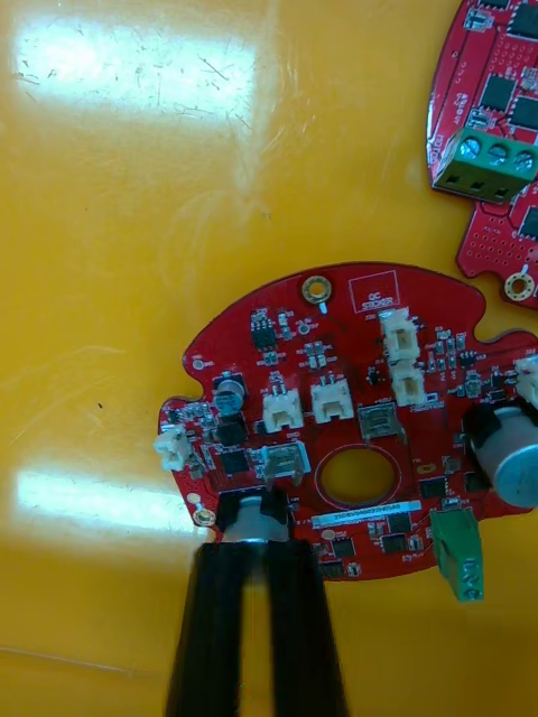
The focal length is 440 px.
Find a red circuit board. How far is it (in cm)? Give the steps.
Position in the image: (350, 337)
Edges: (162, 405), (461, 428)
Size in pixels = √((461 − 162)² + (428 − 405)²) = 300 px
Physical size ≈ 7.0 cm
Depth = focal length × physical size / size in pixels = 440 × 7.0 / 300 = 10.3 cm
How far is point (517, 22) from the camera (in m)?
0.087
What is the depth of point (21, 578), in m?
0.129
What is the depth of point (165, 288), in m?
0.107
